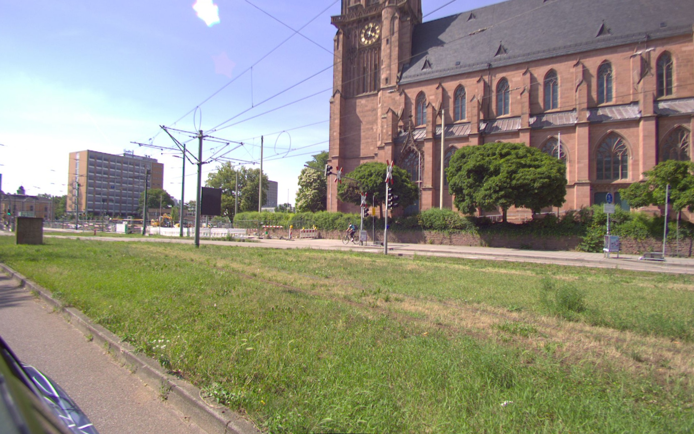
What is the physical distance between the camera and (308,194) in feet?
226

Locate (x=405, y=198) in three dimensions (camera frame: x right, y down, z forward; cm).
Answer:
(576, -152, 3277)

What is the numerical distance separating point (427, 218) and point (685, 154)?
77.7 ft

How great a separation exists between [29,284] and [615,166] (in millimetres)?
43031

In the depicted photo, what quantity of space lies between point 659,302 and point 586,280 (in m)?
3.88

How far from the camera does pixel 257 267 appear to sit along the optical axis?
552 inches

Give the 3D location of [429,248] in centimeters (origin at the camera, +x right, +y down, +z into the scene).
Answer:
(734, 268, 3026)

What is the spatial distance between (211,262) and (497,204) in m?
19.0

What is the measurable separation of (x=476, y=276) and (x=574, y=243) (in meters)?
17.1

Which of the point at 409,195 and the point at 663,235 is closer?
the point at 663,235

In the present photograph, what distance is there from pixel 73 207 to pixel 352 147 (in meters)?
52.4

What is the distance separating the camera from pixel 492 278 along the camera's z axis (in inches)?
448

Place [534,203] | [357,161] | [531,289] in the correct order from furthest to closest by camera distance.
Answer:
[357,161]
[534,203]
[531,289]

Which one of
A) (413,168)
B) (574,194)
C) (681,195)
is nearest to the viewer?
(681,195)

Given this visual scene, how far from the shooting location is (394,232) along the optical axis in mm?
33816

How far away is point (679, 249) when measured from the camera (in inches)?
832

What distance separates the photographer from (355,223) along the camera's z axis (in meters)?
37.4

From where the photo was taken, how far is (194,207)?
22.8 m

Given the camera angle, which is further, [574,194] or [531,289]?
[574,194]

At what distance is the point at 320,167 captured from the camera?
76195mm

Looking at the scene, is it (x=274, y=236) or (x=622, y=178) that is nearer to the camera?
(x=622, y=178)

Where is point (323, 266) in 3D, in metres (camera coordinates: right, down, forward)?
(-0.71, 1.97, 14.30)

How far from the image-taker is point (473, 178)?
88.2ft
